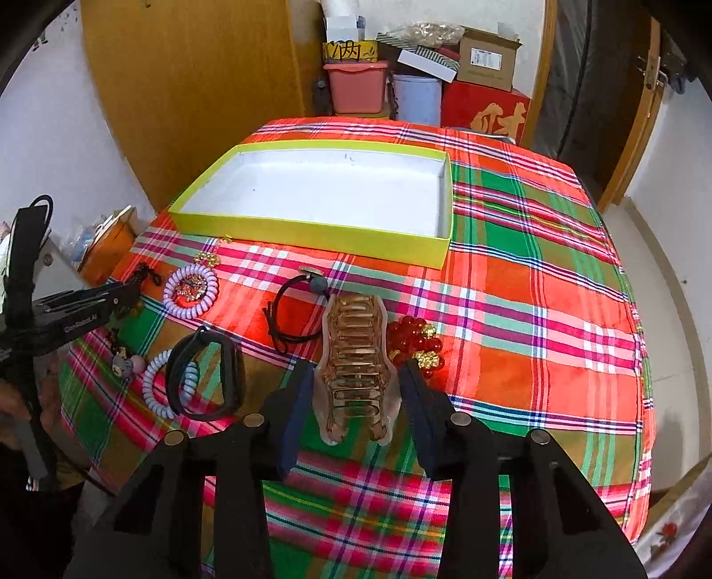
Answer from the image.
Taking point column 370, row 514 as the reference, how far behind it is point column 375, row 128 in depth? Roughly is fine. 10 in.
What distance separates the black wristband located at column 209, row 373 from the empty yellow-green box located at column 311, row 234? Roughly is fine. 5 in.
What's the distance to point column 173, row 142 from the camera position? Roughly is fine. 28 in.
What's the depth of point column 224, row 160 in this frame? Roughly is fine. 12 in.
